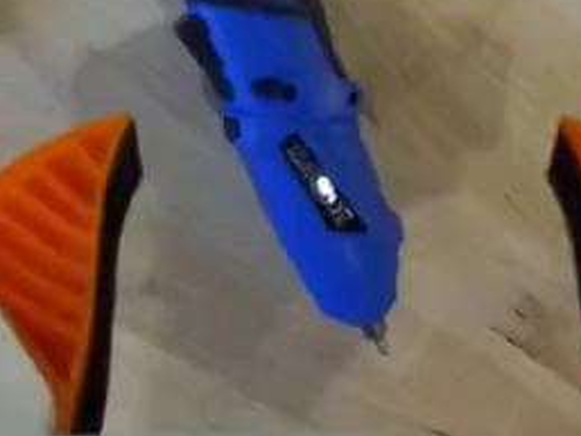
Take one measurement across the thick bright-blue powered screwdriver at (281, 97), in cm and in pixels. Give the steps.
Real size: about 4.5 cm
Edges: (223, 122), (344, 72)
Size in the image = sqrt((344 - 223)^2 + (122 - 72)^2) = 131 px
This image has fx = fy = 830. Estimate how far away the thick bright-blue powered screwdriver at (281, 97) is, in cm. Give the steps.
Distance from the camera = focal length * real size / size in the image = 830 * 4.5 / 131 = 28.5 cm
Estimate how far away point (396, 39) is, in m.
0.343
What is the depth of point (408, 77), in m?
0.350
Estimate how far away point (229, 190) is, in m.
0.343
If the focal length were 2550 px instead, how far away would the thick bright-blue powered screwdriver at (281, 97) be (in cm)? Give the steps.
Distance from the camera = focal length * real size / size in the image = 2550 * 4.5 / 131 = 87.6 cm
